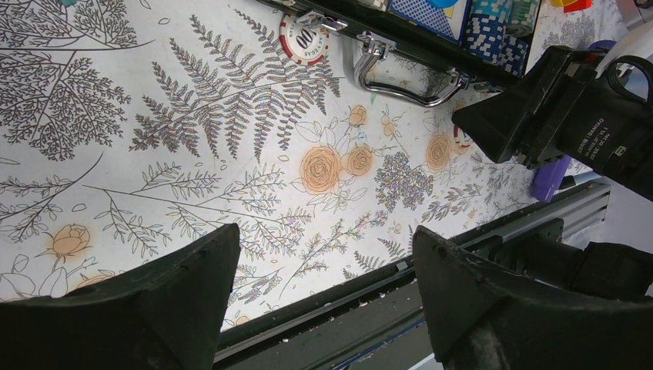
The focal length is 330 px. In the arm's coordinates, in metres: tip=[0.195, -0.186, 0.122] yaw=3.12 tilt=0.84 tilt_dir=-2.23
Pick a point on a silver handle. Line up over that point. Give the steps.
Silver handle: pixel (380, 45)
Spot straight below the gripper: (238, 184)
Error right in the image ≈ 0.100 m
Error up in the image ≈ 0.099 m
Image right, in the arm's axes = (cos(yaw), sin(yaw)) = (cos(3.12), sin(3.12)) = (-1.000, 0.022)
Image up, in the arm's axes = (-sin(yaw), cos(yaw)) = (-0.022, -1.000)
Move = error right × image right + error up × image up = 0.100 × (-1.000, 0.022) + 0.099 × (-0.022, -1.000) = (-0.102, -0.097) m
New position = tip + move = (0.195, -0.186) + (-0.102, -0.097) = (0.093, -0.283) m
Length of the move = √((-0.102)² + (-0.097)²) = 0.141 m
Lined up to begin with (within 0.02 m)? 0.141 ≥ 0.02, so no
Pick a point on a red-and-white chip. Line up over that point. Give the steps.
Red-and-white chip: pixel (305, 42)
Spot straight below the gripper: (238, 184)
Error right in the image ≈ 0.055 m
Error up in the image ≈ 0.101 m
Image right, in the arm's axes = (cos(yaw), sin(yaw)) = (cos(3.12), sin(3.12)) = (-1.000, 0.022)
Image up, in the arm's axes = (-sin(yaw), cos(yaw)) = (-0.022, -1.000)
Move = error right × image right + error up × image up = 0.055 × (-1.000, 0.022) + 0.101 × (-0.022, -1.000) = (-0.057, -0.100) m
New position = tip + move = (0.195, -0.186) + (-0.057, -0.100) = (0.138, -0.286) m
Length of the move = √((-0.057)² + (-0.100)²) = 0.115 m
Lined up to begin with (within 0.02 m)? 0.115 ≥ 0.02, so no
